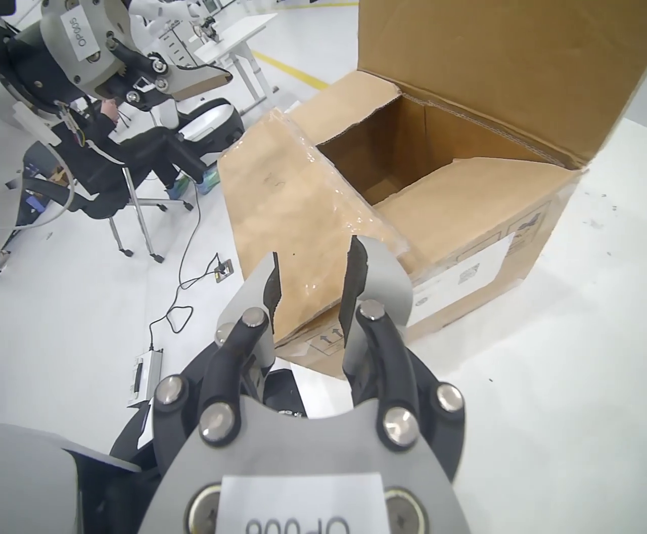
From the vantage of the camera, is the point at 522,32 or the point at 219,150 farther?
the point at 219,150

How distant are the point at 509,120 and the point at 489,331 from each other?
202mm

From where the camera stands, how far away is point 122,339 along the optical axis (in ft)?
4.689

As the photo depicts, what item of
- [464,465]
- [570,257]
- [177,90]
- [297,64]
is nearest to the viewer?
[177,90]

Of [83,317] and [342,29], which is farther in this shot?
[342,29]

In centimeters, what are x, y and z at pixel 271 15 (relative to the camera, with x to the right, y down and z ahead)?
(-28.3, -162.0, 149.9)

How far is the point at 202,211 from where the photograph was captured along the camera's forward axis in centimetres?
177.5

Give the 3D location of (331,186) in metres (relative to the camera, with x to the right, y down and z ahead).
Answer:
(0.014, -0.062, 0.208)

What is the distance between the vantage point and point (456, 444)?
5.8cm

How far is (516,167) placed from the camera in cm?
15.7

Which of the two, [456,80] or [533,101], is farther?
[456,80]

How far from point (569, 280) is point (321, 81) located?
2.487 metres

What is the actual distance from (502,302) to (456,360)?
0.083 meters

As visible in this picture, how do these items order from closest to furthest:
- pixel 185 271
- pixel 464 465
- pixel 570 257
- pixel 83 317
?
1. pixel 464 465
2. pixel 570 257
3. pixel 185 271
4. pixel 83 317

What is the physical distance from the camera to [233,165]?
307 millimetres

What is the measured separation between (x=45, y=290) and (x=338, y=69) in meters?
3.506

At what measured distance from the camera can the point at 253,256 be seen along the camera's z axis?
0.694ft

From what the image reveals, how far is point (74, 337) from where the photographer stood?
5.397ft

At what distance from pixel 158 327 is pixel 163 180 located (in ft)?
4.106

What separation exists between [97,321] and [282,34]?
4.221 meters

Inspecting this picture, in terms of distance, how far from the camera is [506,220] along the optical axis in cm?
14.0

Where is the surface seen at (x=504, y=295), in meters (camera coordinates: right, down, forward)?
(0.211, 0.040, 0.259)

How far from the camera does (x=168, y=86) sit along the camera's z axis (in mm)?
175
